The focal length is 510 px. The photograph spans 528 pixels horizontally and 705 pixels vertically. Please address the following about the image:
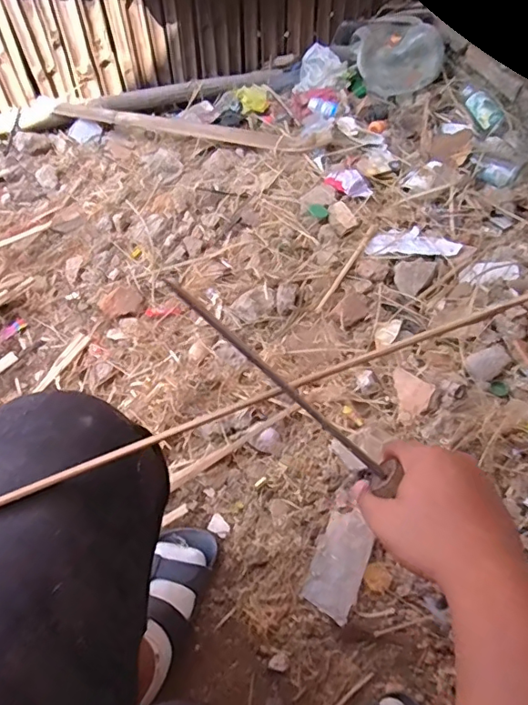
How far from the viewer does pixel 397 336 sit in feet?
3.062

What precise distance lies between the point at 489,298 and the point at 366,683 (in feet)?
2.197

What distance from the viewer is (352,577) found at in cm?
71.8

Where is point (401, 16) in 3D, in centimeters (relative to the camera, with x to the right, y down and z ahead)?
(37.2, -91.3, 139.4)

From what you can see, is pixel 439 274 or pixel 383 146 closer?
pixel 439 274

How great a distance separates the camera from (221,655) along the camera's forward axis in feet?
2.287

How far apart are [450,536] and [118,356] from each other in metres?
0.727

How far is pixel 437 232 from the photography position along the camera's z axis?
3.593ft

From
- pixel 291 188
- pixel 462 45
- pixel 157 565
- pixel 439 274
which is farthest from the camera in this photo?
pixel 462 45

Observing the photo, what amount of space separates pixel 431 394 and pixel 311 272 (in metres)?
0.341

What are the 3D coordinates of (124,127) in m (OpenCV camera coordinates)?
(-0.350, -0.563, 1.285)

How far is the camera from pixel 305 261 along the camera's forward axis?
103.9cm

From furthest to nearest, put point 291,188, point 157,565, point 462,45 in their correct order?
1. point 462,45
2. point 291,188
3. point 157,565

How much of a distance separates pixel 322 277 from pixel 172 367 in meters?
0.346

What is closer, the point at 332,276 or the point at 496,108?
the point at 332,276

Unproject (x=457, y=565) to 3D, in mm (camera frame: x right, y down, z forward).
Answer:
(117, 129, 311)

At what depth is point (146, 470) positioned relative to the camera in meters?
0.436

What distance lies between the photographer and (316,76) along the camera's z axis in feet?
4.501

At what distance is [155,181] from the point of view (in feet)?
3.894

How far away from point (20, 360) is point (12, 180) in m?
0.478

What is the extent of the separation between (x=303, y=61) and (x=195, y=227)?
64.1 cm

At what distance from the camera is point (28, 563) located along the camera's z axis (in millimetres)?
356

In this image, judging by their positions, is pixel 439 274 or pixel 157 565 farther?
pixel 439 274
